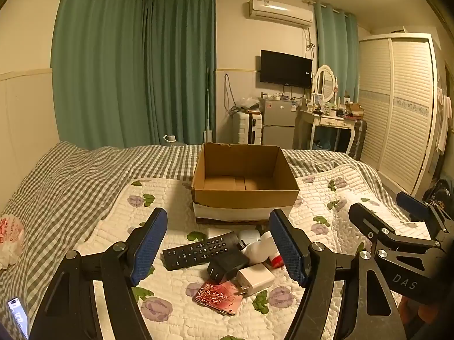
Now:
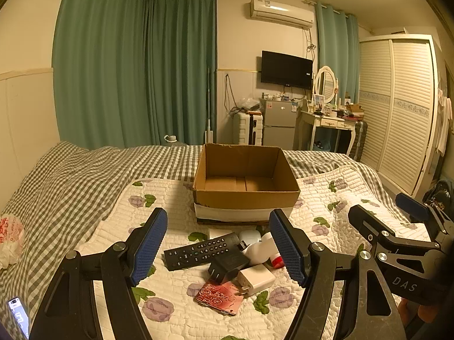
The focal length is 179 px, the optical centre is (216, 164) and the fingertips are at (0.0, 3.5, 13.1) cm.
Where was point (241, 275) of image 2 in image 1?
[240, 274]
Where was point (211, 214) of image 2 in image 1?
[210, 213]
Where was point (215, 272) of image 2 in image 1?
[214, 272]
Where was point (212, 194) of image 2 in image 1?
[211, 193]
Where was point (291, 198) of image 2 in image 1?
[290, 197]
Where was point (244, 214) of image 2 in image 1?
[244, 213]
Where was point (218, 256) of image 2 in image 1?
[216, 255]
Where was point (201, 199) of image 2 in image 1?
[200, 198]
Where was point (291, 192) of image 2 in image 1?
[291, 191]
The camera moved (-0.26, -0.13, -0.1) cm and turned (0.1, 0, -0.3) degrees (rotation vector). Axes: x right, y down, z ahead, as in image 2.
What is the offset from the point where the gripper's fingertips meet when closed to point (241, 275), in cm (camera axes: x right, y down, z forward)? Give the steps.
Match in image 1: (240, 274)
Lens distortion: too large to triangulate
Depth by eye ≈ 26.6 cm
Right of the camera ≈ 4.2 cm
Down from the camera ≈ 19.2 cm
From the fingertips = (right, down, depth) - fingertips = (4.2, 19.2, 26.6) - (0.0, 3.5, 13.1) = (4.2, 15.7, 13.5) cm
Between the fingers? no
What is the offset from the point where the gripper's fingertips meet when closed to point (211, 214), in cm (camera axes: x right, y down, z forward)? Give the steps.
Match in image 1: (210, 213)
Lens distortion: small
Corrected for the turn = (210, 213) rotated by (-0.1, 0, 0.3) degrees = (210, 213)
Parallax in x = 210 - 211 = -1 px, too small to triangulate
Depth by eye ≈ 35.7 cm
Right of the camera ≈ -1.2 cm
Down from the camera ≈ 10.1 cm
From the fingertips = (right, down, depth) - fingertips = (-1.2, 10.1, 35.7) - (0.0, 3.5, 13.1) = (-1.2, 6.6, 22.6) cm
Between the fingers? no
